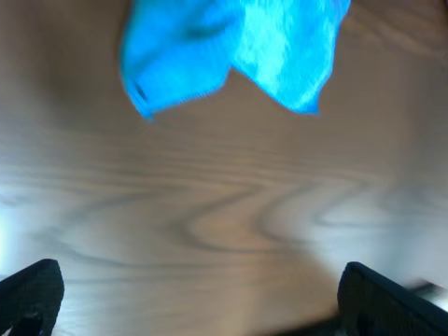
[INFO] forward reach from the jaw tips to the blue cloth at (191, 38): 19 cm
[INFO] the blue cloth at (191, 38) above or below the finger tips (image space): above
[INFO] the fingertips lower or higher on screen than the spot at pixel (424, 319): higher
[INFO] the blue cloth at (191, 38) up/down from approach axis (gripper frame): up 6 cm
